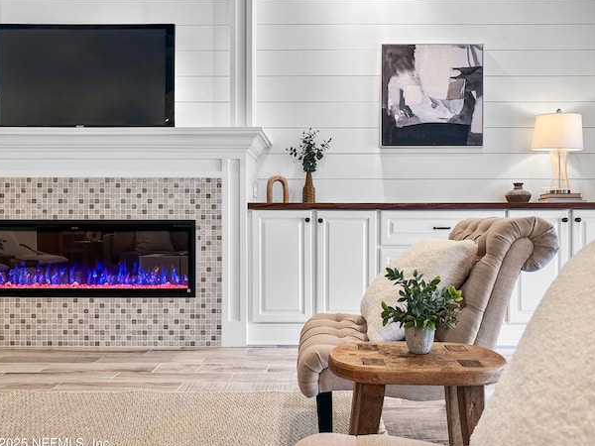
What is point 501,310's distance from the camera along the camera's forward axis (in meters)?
1.79

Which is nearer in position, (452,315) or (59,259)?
(452,315)

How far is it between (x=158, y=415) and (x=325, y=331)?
2.71ft

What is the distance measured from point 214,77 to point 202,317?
6.01 feet

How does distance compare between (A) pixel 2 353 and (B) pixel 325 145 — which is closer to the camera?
(A) pixel 2 353

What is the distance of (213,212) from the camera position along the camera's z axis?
11.7 ft

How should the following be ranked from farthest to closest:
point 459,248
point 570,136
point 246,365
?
1. point 570,136
2. point 246,365
3. point 459,248

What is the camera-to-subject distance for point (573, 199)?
3668 mm

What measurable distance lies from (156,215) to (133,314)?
673mm

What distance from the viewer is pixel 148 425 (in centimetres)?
213

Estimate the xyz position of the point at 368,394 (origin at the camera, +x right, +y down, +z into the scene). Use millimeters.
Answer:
(186, 451, 1382)

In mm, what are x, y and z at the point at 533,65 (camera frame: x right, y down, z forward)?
(1800, -1201, 4033)

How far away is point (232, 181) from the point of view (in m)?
3.55

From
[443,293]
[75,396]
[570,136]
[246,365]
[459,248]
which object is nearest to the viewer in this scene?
[443,293]

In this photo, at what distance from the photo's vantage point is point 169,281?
3583mm

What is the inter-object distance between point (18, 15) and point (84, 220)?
5.88ft

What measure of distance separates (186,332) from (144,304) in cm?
34

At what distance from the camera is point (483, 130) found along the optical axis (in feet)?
13.2

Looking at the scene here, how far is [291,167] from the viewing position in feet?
13.3

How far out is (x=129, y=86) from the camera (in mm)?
3811

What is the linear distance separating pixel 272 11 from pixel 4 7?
6.68 feet

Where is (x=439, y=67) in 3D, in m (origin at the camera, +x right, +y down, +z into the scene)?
(1.08, -1.18, 4.03)

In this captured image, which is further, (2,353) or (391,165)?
(391,165)
